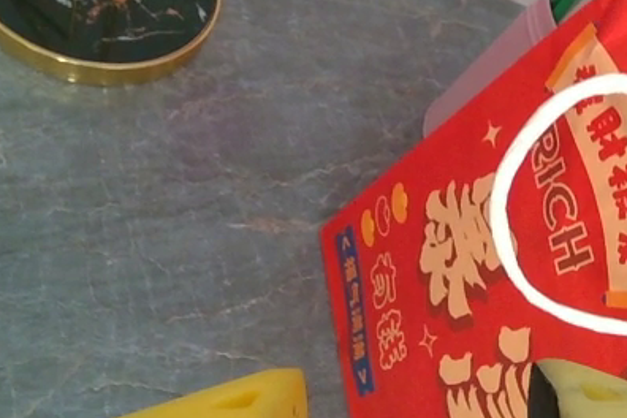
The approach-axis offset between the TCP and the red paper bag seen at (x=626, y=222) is 4.4in.
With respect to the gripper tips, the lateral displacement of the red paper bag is 2.8in to the right.
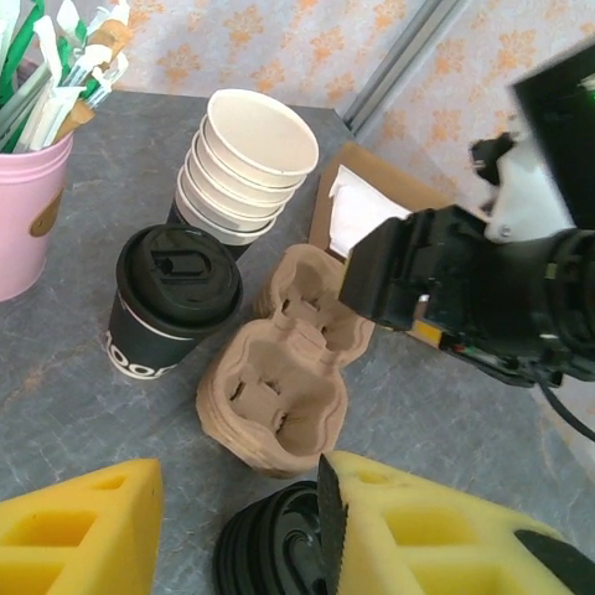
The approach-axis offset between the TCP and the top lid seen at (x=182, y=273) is 8.9in.
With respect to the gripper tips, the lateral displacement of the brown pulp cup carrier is 1.1in to the right.
